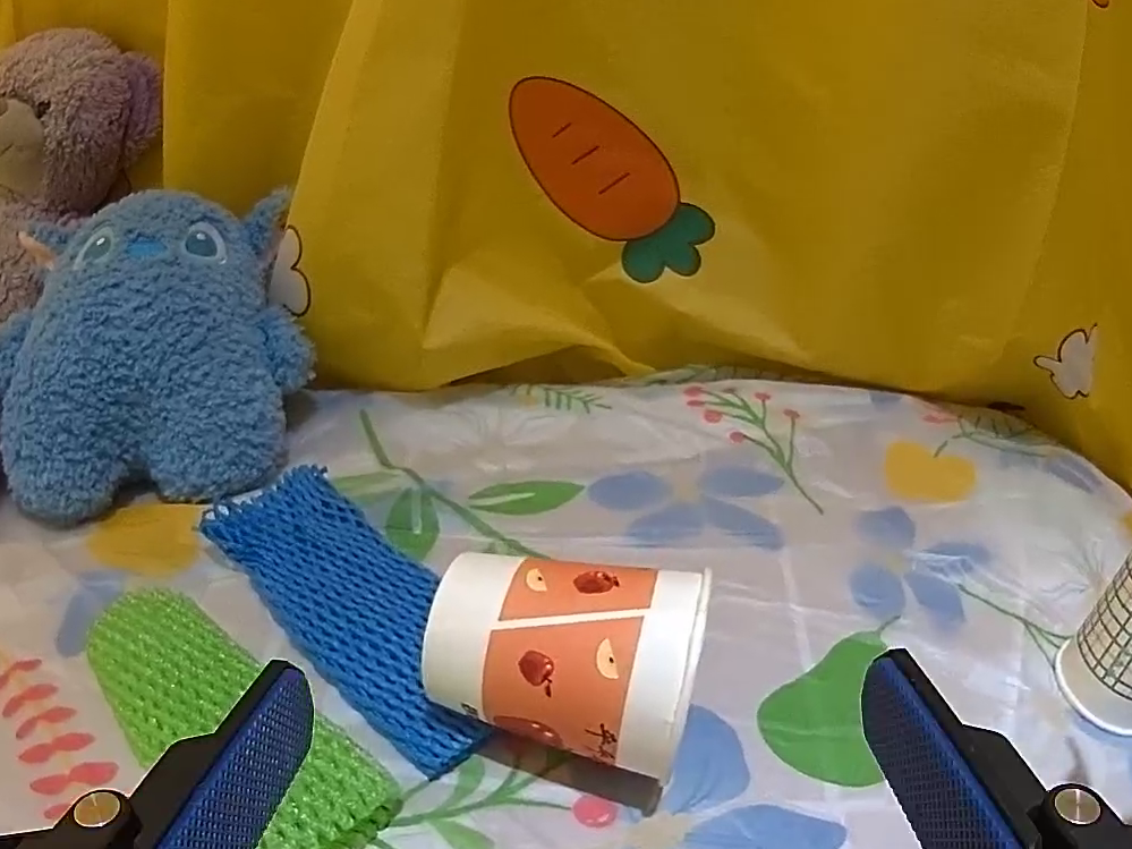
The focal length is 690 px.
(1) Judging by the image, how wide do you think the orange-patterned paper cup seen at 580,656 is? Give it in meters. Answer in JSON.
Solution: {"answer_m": 0.055}
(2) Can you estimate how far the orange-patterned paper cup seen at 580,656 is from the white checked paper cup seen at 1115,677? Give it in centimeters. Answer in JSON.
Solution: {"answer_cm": 23.8}
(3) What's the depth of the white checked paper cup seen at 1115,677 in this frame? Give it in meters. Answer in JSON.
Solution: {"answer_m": 0.226}
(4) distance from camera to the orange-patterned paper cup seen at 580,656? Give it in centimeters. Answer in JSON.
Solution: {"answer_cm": 18.7}
